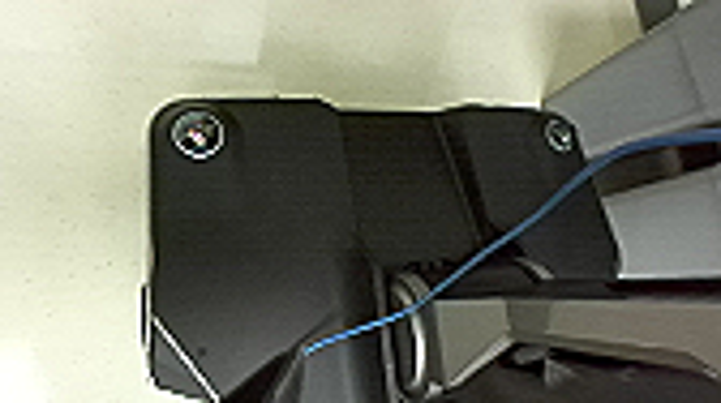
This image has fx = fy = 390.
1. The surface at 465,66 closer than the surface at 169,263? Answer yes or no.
no
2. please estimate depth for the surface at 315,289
16.7 inches
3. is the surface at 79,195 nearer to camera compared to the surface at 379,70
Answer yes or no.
yes
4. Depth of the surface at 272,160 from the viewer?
18.2 inches
